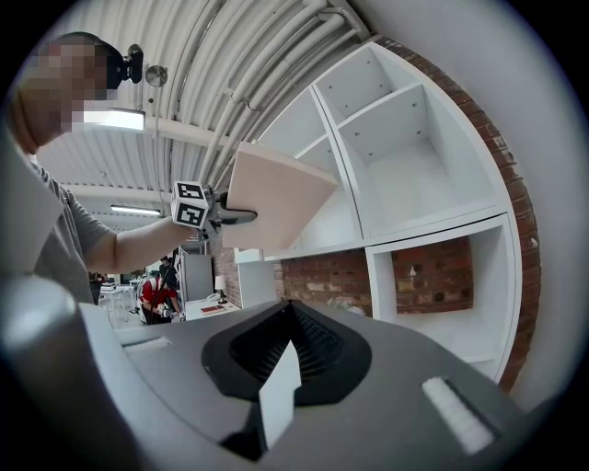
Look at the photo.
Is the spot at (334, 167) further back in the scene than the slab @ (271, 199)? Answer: yes
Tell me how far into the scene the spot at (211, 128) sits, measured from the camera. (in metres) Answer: 1.375 m
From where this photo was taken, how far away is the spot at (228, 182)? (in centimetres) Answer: 208.9 cm
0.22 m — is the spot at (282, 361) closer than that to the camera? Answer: no
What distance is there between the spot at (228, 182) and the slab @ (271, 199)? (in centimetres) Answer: 217.8 cm
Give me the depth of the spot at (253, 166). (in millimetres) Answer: 252 mm
